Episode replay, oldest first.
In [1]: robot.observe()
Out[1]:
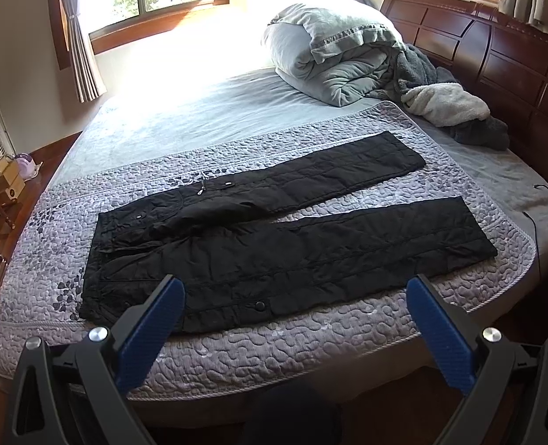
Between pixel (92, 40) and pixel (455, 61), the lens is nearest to pixel (455, 61).
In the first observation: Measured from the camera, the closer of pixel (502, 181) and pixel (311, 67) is pixel (502, 181).
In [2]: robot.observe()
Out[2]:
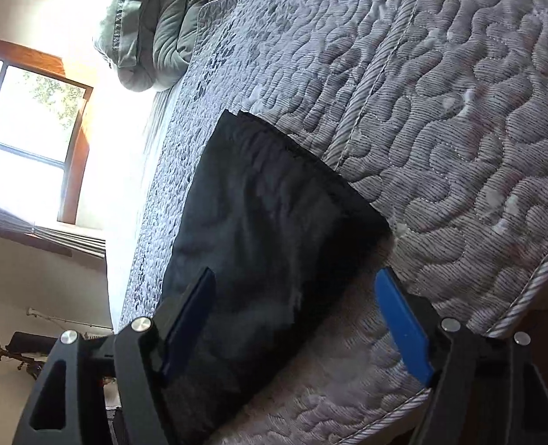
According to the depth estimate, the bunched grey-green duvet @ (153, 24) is 68.1 cm from the camera.
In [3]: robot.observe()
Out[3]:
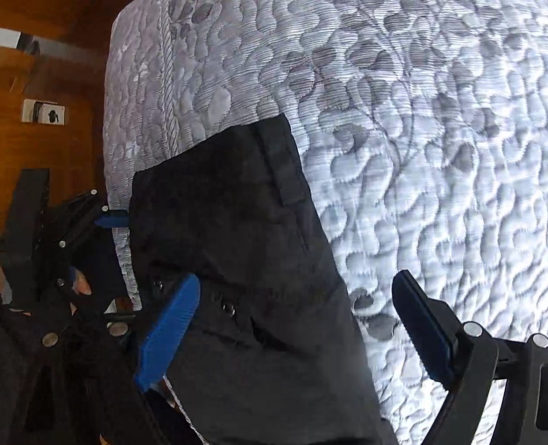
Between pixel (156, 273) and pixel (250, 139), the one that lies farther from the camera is pixel (156, 273).
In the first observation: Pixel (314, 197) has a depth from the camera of 63.5 cm.
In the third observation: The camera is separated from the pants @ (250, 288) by 18.4 cm.
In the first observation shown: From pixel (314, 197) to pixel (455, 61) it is 115.0 cm.
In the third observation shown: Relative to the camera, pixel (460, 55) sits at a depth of 13.2 cm.
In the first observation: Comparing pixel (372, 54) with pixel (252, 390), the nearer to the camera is pixel (252, 390).
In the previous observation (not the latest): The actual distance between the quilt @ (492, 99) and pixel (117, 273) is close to 143.5 cm.
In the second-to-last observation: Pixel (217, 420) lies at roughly 23.5 cm from the camera.
